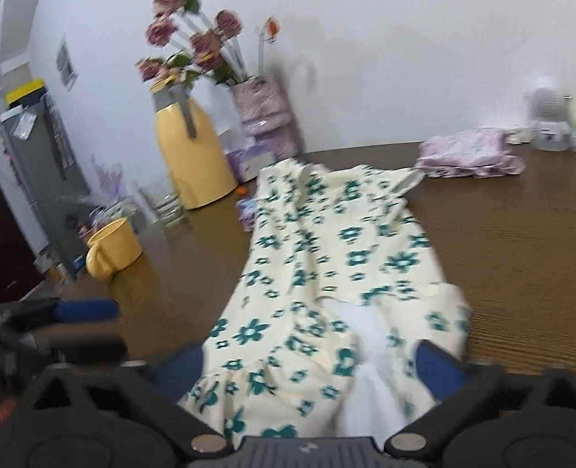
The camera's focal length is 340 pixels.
How far apart are point (474, 54) and point (332, 224) in real space, point to point?
Answer:
approx 462mm
Depth check: which is nearer the camera, point (332, 224) or point (406, 109)?
Answer:
It looks like point (332, 224) is nearer.
Which of point (493, 357) and point (474, 54) is at the front, depth-wise?
Answer:
Looks like point (493, 357).
How far away from the viewer does point (84, 278) sit?
Answer:
Roughly 699mm from the viewpoint.
What's the z-distance of point (446, 173) from the camera?
Answer:
Maybe 480mm.
How far away does point (272, 203) sit from the point where this was shot?
Answer:
About 521mm.
